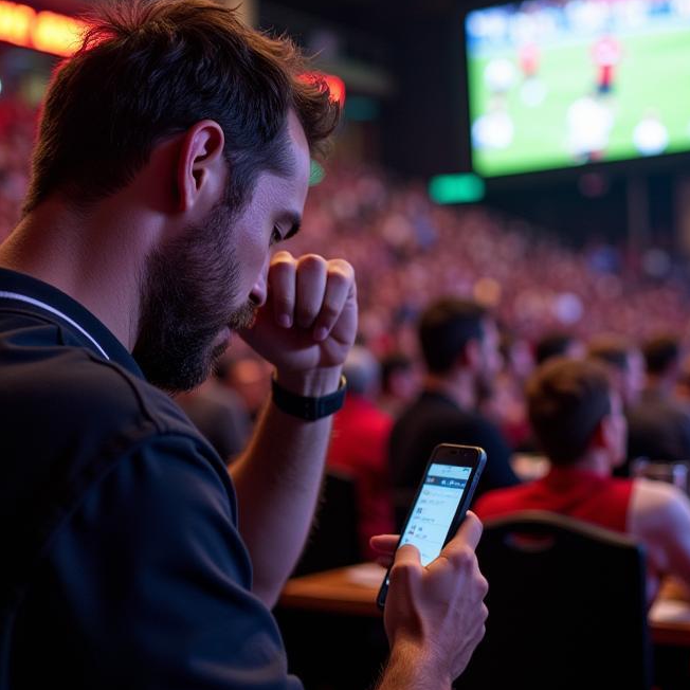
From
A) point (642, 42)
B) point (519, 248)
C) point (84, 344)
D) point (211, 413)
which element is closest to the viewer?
point (84, 344)

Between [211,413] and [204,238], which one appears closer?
[204,238]

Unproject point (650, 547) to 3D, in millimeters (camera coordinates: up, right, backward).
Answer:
(-494, 744, -2594)

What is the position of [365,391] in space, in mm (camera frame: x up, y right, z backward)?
(-209, 93, -4808)

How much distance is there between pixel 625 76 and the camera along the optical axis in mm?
11553

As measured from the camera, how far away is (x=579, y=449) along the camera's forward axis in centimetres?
266

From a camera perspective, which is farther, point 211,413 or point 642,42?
point 642,42

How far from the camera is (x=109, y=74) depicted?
1.03 meters

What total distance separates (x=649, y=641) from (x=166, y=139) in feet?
5.15

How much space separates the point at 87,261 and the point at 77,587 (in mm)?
356

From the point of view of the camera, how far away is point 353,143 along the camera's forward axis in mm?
21702

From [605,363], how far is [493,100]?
7.98m

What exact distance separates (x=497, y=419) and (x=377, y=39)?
52.0 feet

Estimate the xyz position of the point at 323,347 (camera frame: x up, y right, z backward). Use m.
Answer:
(0.00, -0.03, -1.52)

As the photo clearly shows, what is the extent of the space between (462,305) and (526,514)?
77.9 inches

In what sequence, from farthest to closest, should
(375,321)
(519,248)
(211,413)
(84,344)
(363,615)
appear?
(519,248), (375,321), (211,413), (363,615), (84,344)

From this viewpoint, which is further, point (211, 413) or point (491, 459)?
point (211, 413)

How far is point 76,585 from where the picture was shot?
29.0 inches

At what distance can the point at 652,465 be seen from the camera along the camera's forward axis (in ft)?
9.23

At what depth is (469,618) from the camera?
3.40ft

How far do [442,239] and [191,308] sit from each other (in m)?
16.2

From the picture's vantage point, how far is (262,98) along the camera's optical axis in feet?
3.47

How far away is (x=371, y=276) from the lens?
41.4ft
